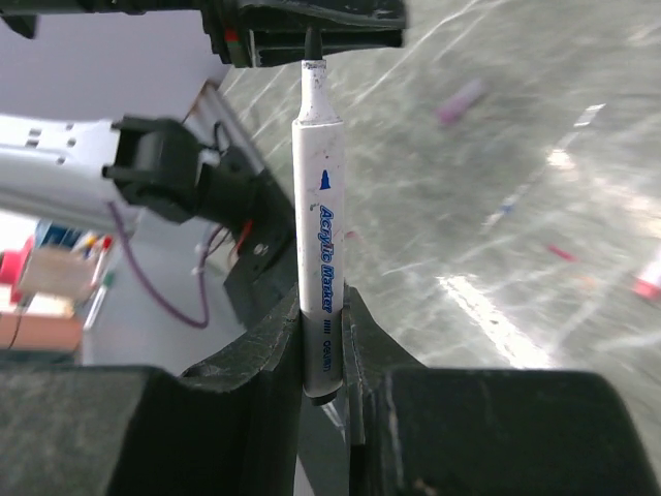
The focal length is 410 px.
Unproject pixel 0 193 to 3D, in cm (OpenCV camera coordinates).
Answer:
(-49.3, -7.6, 58.5)

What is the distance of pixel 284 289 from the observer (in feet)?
1.293

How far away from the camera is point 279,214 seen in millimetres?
425

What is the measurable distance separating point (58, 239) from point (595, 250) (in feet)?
3.463

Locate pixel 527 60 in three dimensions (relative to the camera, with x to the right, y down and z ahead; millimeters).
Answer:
(132, -130, 281)

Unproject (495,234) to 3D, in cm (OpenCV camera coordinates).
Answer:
(10.4, -0.8, 26.7)

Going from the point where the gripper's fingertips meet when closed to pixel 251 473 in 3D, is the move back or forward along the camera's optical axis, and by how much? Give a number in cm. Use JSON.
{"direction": "back", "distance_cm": 8.3}

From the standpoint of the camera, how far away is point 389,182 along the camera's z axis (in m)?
0.341

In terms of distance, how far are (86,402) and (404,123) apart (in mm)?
342

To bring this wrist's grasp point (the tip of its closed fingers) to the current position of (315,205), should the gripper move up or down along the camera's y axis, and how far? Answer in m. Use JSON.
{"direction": "up", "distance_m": 0.029}

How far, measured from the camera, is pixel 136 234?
2.326 feet

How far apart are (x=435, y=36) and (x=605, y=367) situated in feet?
0.932

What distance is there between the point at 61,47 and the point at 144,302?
370 millimetres

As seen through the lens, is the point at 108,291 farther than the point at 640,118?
Yes

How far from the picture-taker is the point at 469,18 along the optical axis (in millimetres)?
325

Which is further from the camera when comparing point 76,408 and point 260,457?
point 260,457

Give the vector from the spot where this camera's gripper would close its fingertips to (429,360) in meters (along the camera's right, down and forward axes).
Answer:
(0.068, 0.060, 0.129)

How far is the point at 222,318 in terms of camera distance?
45.6cm

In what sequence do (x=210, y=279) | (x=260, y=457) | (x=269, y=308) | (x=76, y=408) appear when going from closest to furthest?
(x=76, y=408) < (x=260, y=457) < (x=269, y=308) < (x=210, y=279)

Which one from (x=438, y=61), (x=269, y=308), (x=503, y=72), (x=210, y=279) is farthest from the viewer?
(x=210, y=279)

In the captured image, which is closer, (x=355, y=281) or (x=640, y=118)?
(x=640, y=118)

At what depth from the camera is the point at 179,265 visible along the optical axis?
0.566 meters

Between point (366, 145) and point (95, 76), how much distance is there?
1.492ft

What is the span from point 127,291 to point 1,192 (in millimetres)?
226

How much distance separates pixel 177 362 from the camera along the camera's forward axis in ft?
1.658

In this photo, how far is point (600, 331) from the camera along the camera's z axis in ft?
0.702

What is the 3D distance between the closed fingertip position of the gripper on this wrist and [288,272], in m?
0.251
